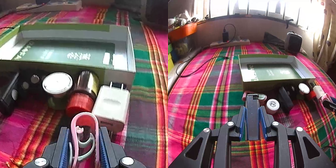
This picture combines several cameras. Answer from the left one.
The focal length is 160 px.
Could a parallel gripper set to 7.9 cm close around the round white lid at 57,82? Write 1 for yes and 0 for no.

1

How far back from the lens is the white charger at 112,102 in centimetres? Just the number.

15

